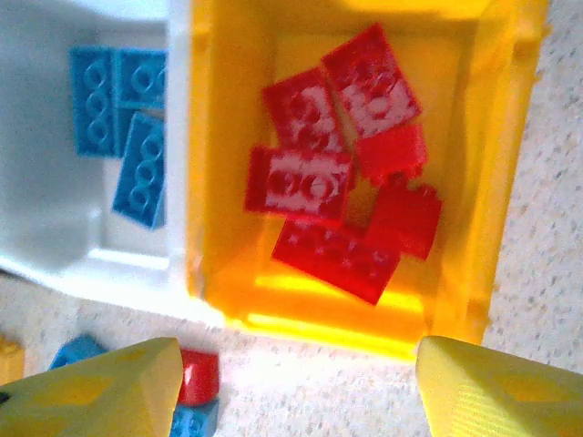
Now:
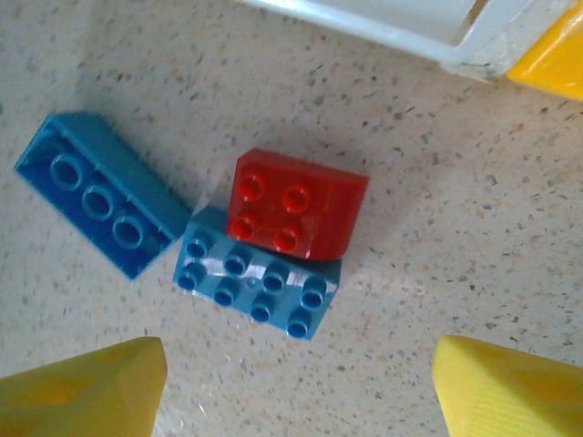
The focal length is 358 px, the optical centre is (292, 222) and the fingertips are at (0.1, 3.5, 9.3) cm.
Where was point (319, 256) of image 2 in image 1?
[197, 402]
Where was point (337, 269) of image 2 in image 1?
[209, 407]
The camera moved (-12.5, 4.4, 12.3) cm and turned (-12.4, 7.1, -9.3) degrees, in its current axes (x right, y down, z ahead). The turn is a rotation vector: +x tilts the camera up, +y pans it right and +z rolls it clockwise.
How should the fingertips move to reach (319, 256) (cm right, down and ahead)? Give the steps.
In image 1: (197, 402)
Lens distortion: small
Corrected for the turn = (197, 402) rotated by (12.4, -7.1, 9.3) degrees = (136, 299)
Disparity in x = 136 − 319 = -183 px
Pixels from centre = 136 − 292 = -156 px
Depth = (focal length × move right − pixels from centre × move ahead) ÷ disparity = (358 × (-12.5) − (-156) × 12.3) ÷ (-183) = (-4475 − (-1918.8)) ÷ (-183) = -2556.2 ÷ (-183) = 14.0 cm
Right of the camera = (x − centre x) × depth ÷ focal length = (319 − 292) × 14.0 ÷ 358 = 1.1 cm
Down from the camera = (y − centre y) × depth ÷ focal length = (256 − 222) × 14.0 ÷ 358 = 1.3 cm
Offset = (right, down, depth) − fingertips = (1.1, 1.3, 14.0) − (0.1, 3.5, 9.3) = (1.0, -2.2, 4.7) cm
Is that point where the fingertips would close? no
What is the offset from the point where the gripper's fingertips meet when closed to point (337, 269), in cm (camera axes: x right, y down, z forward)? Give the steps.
In image 1: (209, 407)
Lens distortion: small
Corrected for the turn = (209, 407) rotated by (12.4, -7.1, 9.3) degrees = (147, 305)
Disparity in x = 147 − 337 = -190 px
Pixels from centre = 147 − 292 = -145 px
Depth = (focal length × move right − pixels from centre × move ahead) ÷ disparity = (358 × (-12.5) − (-145) × 12.3) ÷ (-190) = (-4475 − (-1783.5)) ÷ (-190) = -2691.5 ÷ (-190) = 14.2 cm
Right of the camera = (x − centre x) × depth ÷ focal length = (337 − 292) × 14.2 ÷ 358 = 1.8 cm
Down from the camera = (y − centre y) × depth ÷ focal length = (269 − 222) × 14.2 ÷ 358 = 1.9 cm
Offset = (right, down, depth) − fingertips = (1.8, 1.9, 14.2) − (0.1, 3.5, 9.3) = (1.7, -1.6, 4.9) cm
Is that point where the fingertips would close? no
